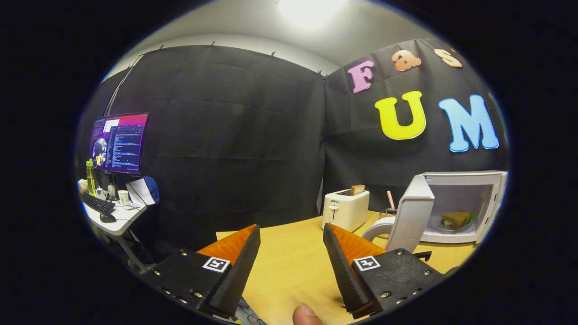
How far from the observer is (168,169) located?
624 mm

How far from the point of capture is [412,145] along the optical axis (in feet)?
1.743

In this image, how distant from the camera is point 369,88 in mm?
755

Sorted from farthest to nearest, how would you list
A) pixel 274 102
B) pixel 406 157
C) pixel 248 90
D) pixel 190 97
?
1. pixel 274 102
2. pixel 248 90
3. pixel 190 97
4. pixel 406 157

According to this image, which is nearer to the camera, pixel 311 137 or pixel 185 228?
pixel 185 228

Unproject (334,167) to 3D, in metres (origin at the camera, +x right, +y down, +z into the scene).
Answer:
(0.286, -0.011, 0.994)

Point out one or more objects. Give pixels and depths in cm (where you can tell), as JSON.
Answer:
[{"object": "monitor", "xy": [118, 144]}, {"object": "white microwave", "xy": [490, 180]}, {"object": "wooden table", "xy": [293, 266], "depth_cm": 28.5}, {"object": "curved handle", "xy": [375, 228]}, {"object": "desk", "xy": [114, 221]}, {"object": "sandwich", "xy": [456, 218]}]

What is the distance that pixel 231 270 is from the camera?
6.5cm

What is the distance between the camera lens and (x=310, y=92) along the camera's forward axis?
1063 mm

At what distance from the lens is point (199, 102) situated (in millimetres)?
686

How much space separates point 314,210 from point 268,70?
50.21 inches

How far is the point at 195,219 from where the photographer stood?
0.694 meters

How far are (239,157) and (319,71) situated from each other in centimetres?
127.8

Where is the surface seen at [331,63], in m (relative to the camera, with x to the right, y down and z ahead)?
(0.662, -2.090, 1.865)

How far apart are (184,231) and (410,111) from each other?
1.494 m

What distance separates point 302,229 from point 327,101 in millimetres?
1103

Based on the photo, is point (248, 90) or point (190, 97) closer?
point (190, 97)

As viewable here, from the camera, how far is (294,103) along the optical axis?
0.991 meters
